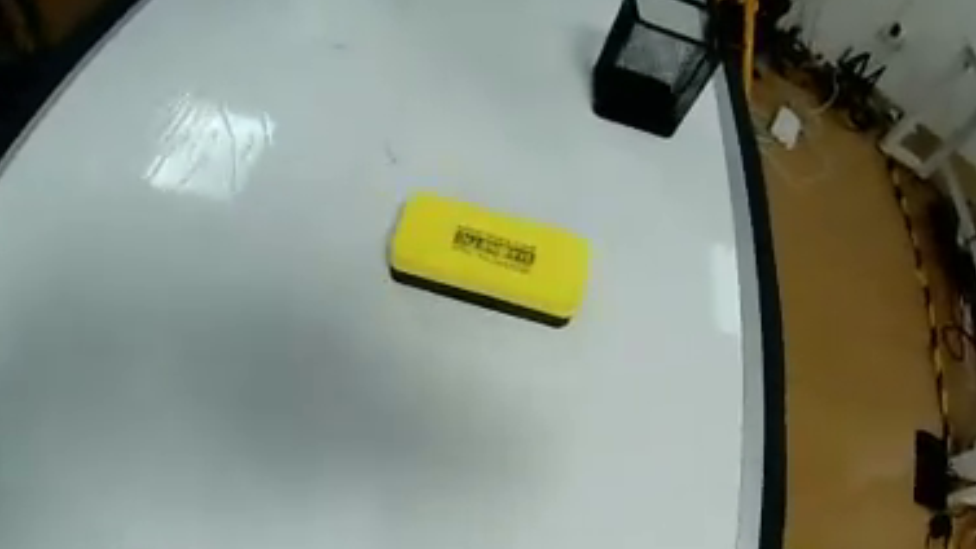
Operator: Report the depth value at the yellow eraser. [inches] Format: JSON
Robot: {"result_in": 11.6}
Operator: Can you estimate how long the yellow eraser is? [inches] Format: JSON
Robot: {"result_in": 4.2}
